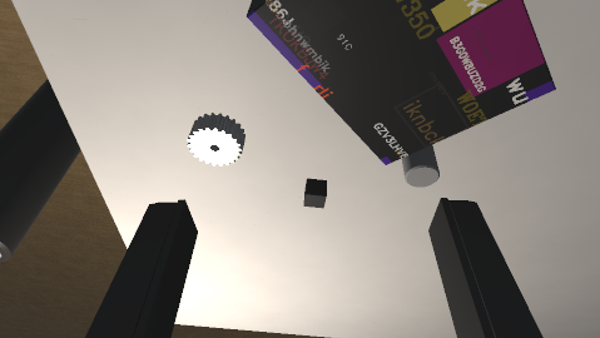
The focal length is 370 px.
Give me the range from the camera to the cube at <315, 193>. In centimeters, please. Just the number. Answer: 31.7
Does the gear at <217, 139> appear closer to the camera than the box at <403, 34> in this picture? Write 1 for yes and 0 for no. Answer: 0
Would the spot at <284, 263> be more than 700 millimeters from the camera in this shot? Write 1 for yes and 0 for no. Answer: 0
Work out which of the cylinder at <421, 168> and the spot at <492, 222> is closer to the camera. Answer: cylinder at <421, 168>
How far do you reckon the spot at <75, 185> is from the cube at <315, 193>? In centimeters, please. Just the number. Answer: 138.2
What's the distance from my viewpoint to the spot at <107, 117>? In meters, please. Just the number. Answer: 0.289
